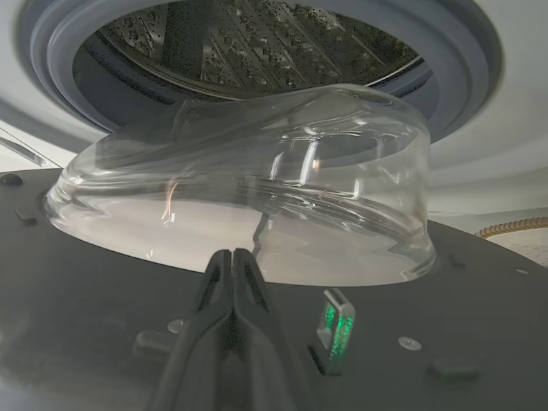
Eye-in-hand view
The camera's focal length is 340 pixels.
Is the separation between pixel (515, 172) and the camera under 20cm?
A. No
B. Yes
A.
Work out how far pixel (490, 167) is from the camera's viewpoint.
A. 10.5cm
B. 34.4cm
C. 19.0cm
B.
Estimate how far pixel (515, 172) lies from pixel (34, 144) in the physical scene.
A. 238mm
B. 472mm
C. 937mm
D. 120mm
B.
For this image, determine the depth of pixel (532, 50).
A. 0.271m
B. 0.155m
B.
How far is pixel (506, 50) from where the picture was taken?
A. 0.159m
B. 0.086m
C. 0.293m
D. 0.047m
A.
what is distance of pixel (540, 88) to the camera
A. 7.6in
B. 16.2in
A.
